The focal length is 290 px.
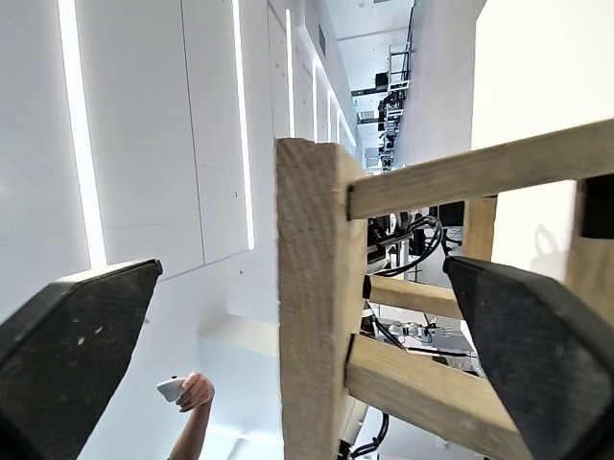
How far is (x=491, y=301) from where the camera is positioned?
0.073 metres

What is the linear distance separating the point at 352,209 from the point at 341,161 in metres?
0.018

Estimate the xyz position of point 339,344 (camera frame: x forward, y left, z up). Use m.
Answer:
(0.102, -0.012, -0.034)

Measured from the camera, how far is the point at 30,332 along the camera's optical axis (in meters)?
0.052

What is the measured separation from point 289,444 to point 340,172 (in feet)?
0.336

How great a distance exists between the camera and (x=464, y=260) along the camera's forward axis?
8.7cm

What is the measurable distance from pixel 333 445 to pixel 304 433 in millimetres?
12

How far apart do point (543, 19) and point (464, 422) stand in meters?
0.485

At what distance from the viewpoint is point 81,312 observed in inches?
2.49

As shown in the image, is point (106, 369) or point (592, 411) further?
point (106, 369)

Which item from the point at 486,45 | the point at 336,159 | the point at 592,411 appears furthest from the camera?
the point at 486,45

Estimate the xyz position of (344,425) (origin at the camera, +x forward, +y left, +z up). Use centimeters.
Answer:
(11.9, -1.6, -7.3)

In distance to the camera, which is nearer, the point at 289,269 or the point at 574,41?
the point at 289,269

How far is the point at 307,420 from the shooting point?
108 millimetres

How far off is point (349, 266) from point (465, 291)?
0.133 ft

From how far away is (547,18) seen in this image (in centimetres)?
34.1

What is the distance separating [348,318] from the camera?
0.377ft

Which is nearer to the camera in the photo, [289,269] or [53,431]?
[53,431]

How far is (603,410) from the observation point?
0.043 metres

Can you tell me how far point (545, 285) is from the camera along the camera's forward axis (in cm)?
6.1

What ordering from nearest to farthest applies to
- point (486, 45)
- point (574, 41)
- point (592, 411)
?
point (592, 411), point (574, 41), point (486, 45)

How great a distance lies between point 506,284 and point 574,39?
1.299 ft

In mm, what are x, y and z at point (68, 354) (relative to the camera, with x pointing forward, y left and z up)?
(60, 49, -22)
